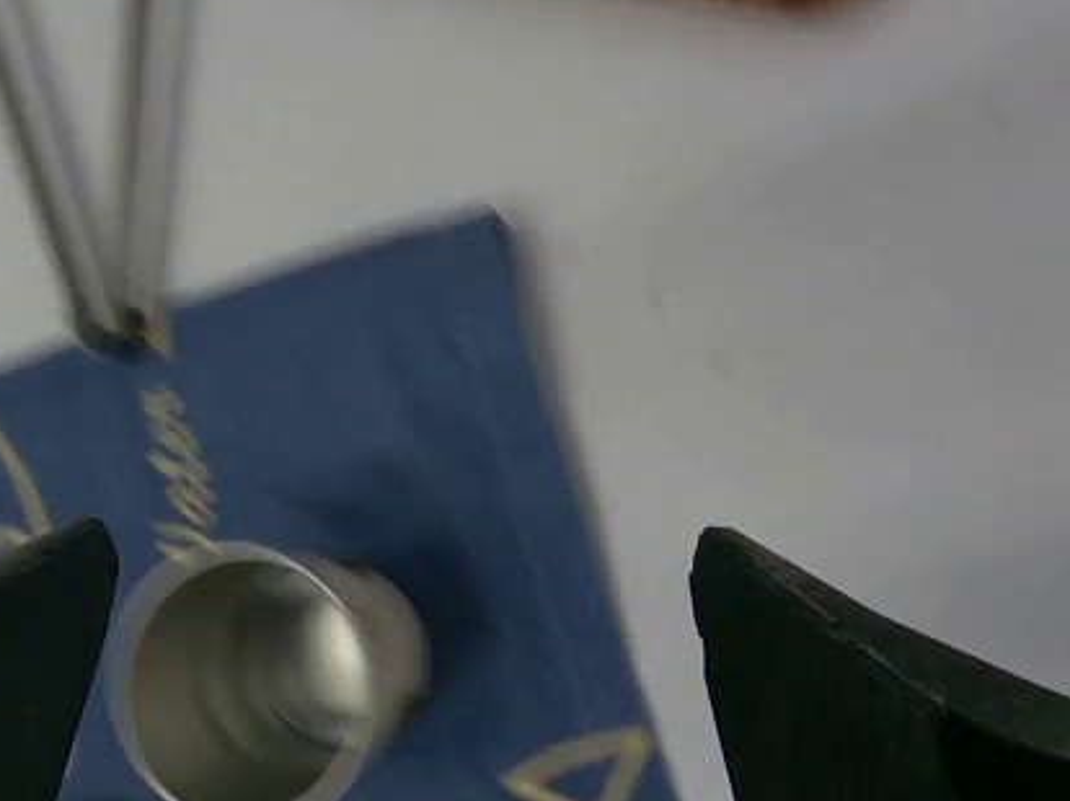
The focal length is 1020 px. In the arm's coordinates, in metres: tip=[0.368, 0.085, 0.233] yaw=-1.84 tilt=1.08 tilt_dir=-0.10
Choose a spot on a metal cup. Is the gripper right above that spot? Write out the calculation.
Metal cup: at (267, 665)
Spot straight below the gripper: (610, 584)
Error right in the image ≈ -0.108 m
Error up in the image ≈ -0.027 m
Image right, in the arm's axes = (cos(yaw), sin(yaw)) = (cos(-1.84), sin(-1.84)) = (-0.266, -0.964)
Image up, in the arm's axes = (-sin(yaw), cos(yaw)) = (0.964, -0.266)
Move = error right * image right + error up * image up = -0.108 * (-0.266, -0.964) + (-0.027) * (0.964, -0.266) = (0.003, 0.111) m
New position = tip + move = (0.368, 0.085) + (0.003, 0.111) = (0.371, 0.196) m
Length of the move = sqrt(0.003^2 + 0.111^2) = 0.111 m
Lined up (within 0.02 m)? 0.111 >= 0.02, so no
